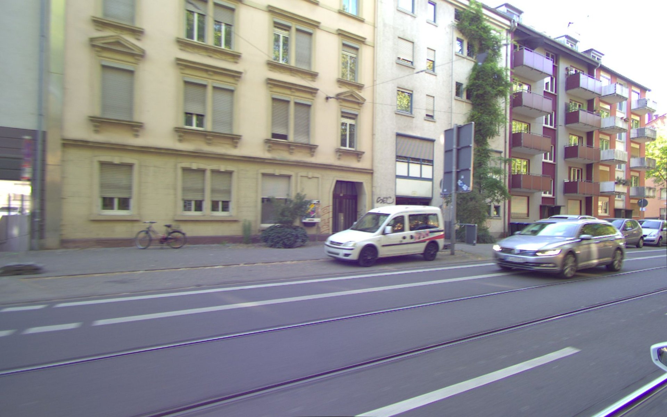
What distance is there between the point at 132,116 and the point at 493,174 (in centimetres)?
1913

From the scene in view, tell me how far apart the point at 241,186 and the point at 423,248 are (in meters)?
8.15

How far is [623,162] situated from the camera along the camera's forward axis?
3417cm

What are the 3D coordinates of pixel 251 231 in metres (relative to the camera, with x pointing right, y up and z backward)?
(-3.74, -0.85, -15.08)

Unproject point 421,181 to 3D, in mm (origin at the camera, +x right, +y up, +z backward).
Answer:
(5096, 1706, -20275)

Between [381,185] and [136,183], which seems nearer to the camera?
[136,183]

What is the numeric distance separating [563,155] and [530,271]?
24.8 m

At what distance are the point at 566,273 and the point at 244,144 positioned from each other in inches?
489

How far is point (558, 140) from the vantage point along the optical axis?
28.7 metres

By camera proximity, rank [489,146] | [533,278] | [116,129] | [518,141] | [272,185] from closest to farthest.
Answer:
[533,278] < [116,129] < [272,185] < [489,146] < [518,141]

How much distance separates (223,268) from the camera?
28.9ft

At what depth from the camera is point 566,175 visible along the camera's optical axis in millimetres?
30003

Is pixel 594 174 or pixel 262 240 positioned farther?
pixel 594 174

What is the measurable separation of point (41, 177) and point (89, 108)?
107 inches

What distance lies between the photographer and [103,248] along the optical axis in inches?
447

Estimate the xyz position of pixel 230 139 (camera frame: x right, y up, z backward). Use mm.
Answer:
(-4472, 2922, -14560)

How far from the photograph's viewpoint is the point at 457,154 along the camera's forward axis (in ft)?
43.3

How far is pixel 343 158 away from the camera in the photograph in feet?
57.3

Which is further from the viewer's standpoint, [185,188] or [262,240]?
[262,240]

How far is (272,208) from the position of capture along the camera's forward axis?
51.7 feet

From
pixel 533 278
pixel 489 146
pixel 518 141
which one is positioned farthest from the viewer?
pixel 518 141

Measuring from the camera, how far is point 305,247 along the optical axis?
43.2 ft

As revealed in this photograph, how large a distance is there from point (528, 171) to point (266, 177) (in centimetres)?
2123
